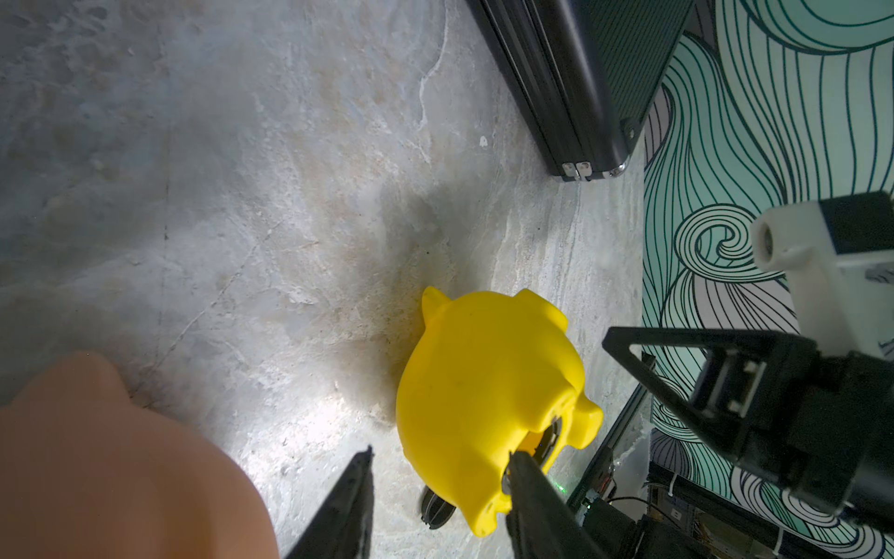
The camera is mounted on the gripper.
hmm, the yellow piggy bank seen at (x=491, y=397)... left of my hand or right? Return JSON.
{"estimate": "right"}

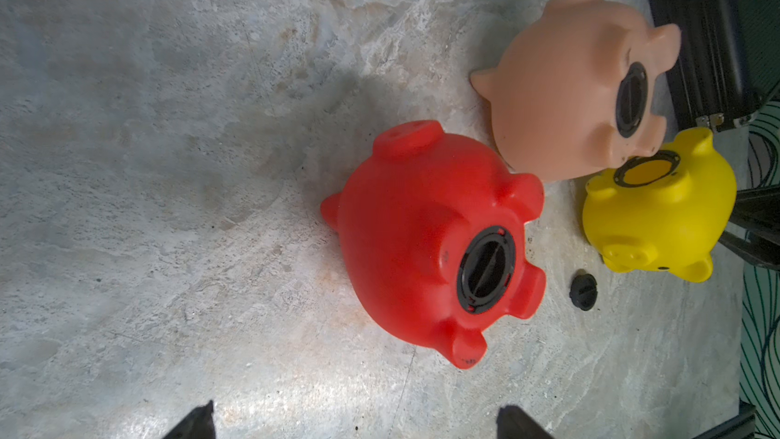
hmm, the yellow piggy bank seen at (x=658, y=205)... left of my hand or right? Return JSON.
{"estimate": "right"}

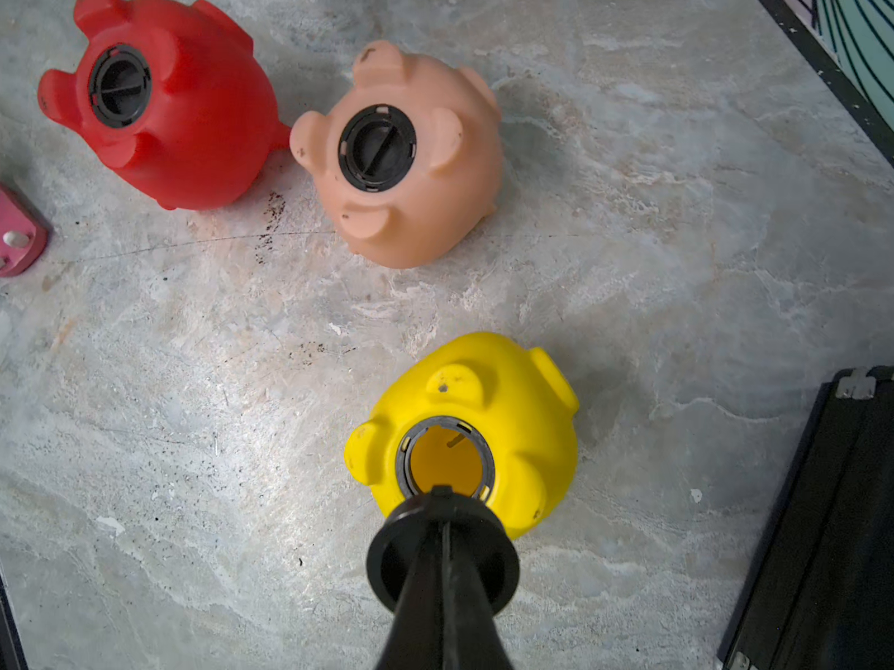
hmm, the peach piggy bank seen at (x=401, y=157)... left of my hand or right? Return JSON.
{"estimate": "left"}

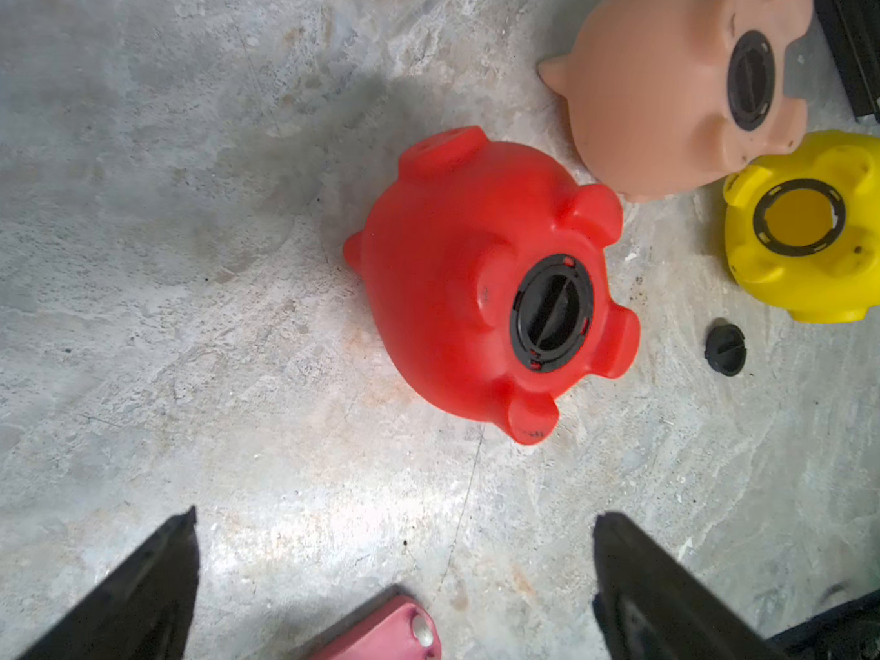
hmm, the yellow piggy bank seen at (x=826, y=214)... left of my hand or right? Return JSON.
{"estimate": "right"}

